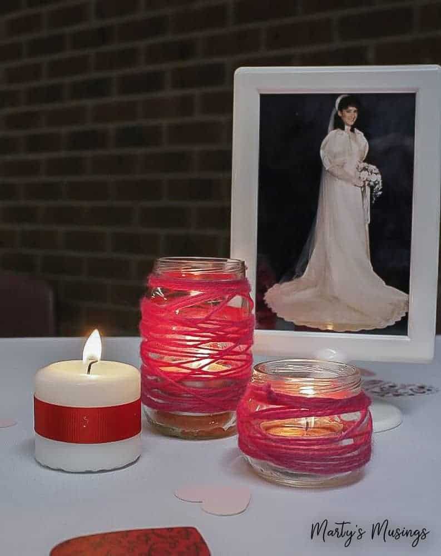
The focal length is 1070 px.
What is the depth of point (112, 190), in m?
3.27
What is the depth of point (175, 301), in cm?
126.8
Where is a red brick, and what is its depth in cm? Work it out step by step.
Position in the image: (376, 24)
Edge pixels: (338, 30), (412, 18)
Size in pixels = √((412 − 338)² + (30 − 18)²) = 75 px
True size ≈ 19.0 cm
Distance = focal length × true size / size in pixels = 1070 × 19.0 / 75 = 271.1 cm
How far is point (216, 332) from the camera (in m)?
1.25
